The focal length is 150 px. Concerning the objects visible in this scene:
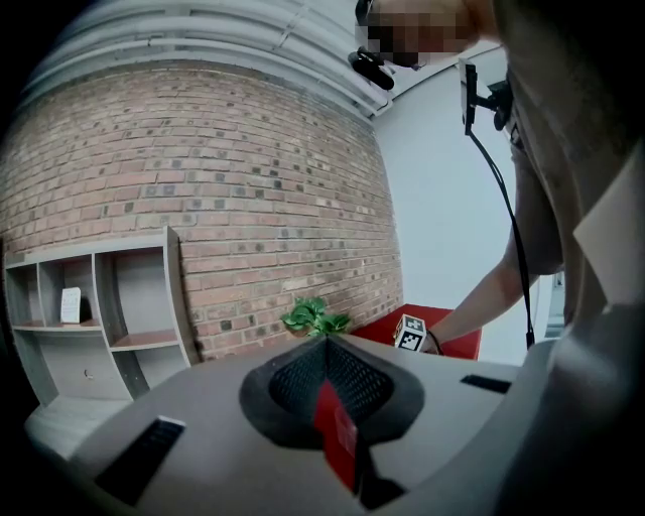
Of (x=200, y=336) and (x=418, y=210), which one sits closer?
(x=200, y=336)

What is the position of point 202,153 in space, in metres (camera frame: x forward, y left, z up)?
(0.465, 0.504, 0.448)

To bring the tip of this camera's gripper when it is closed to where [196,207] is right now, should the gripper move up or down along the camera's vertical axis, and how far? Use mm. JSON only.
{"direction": "up", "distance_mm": 252}

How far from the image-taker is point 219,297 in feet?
1.64

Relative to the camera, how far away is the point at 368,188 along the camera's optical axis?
1077 mm

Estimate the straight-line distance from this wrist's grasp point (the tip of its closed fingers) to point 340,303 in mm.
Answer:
756

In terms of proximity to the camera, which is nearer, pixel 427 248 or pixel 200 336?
pixel 200 336

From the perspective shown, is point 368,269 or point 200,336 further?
point 368,269

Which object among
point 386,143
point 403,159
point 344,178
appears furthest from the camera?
point 386,143

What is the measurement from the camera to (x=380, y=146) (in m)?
1.30

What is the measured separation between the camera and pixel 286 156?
699mm

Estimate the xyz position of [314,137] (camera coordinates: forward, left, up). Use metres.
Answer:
(0.817, 0.040, 0.779)

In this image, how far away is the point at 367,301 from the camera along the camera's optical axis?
96.7cm

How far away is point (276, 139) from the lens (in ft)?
2.19

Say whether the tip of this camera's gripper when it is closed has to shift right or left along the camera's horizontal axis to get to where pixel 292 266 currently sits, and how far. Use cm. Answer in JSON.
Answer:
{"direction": "left", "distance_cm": 13.8}

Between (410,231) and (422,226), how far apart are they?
0.373ft

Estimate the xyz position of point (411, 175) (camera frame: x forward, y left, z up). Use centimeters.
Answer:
(110.8, -78.5, 72.6)

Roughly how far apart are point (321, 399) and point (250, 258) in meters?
0.57

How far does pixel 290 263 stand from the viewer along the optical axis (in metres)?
0.68

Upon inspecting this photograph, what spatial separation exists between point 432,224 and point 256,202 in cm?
123.0

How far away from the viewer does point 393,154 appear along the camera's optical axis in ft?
3.96

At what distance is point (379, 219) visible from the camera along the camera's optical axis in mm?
1127

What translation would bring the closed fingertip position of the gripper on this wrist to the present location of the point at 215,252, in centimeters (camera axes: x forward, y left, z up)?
(39.4, 40.7, 7.9)

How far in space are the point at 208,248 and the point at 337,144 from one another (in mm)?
1040

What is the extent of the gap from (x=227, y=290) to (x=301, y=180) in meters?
0.63

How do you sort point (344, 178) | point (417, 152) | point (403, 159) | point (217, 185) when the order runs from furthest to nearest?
point (403, 159) > point (417, 152) > point (344, 178) > point (217, 185)

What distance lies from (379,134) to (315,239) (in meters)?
1.47
